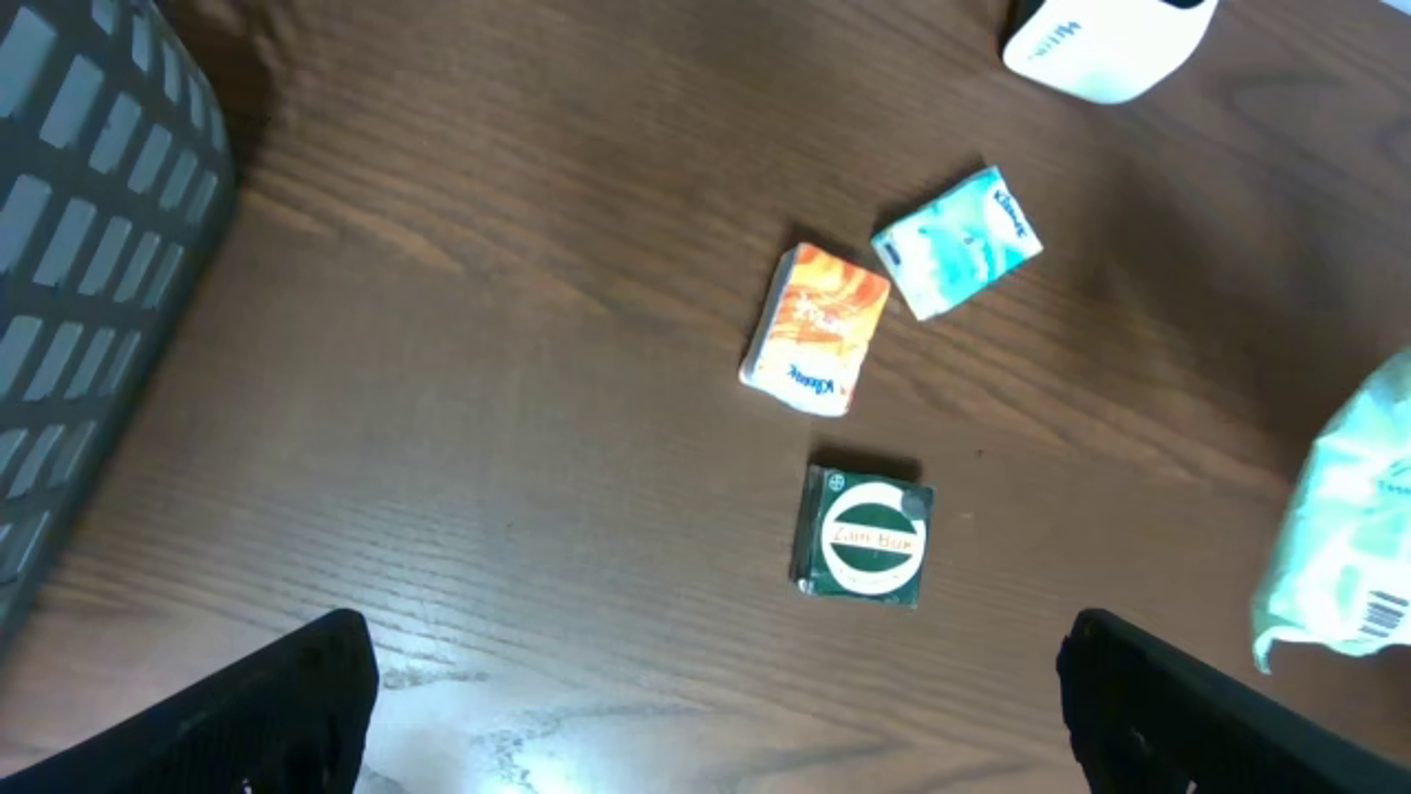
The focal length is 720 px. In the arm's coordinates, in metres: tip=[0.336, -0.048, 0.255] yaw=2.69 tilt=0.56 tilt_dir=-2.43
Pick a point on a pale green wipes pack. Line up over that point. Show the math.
Pale green wipes pack: pixel (1334, 592)
Spot straight below the gripper: (577, 495)
Gap right in the image: about 0.248 m
Gap up in the image: about -0.022 m
Image right, in the arm's axes = (cos(yaw), sin(yaw)) = (cos(2.69), sin(2.69)) = (-0.900, 0.436)
Image up, in the arm's axes = (-sin(yaw), cos(yaw)) = (-0.436, -0.900)
Move = gap right * image right + gap up * image up = 0.248 * (-0.900, 0.436) + (-0.022) * (-0.436, -0.900) = (-0.214, 0.128) m
New position = tip + move = (0.336, -0.048) + (-0.214, 0.128) = (0.122, 0.080) m
Length of the move = sqrt((-0.214)^2 + 0.128^2) = 0.249 m
Already lined up (within 0.02 m)? 0.249 >= 0.02, so no
